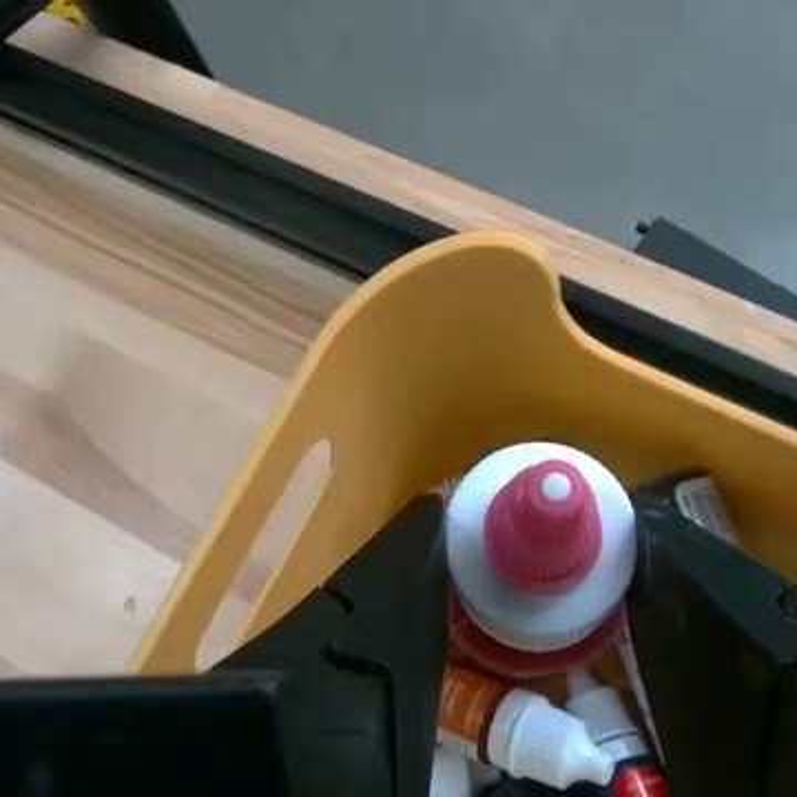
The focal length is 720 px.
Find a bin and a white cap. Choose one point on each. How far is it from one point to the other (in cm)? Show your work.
Bin: at (452, 368), depth: about 16.0 cm
White cap: at (541, 744), depth: about 14.5 cm
Gap across the image: about 7.9 cm
Depth gap = 16.0 - 14.5 = 1.5 cm
Total distance = sqrt(gap across the image^2 + depth gap^2) = sqrt(7.9^2 + 1.5^2) = 8.0 cm
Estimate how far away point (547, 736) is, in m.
0.14
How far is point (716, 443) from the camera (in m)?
0.15
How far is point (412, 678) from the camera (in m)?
0.07
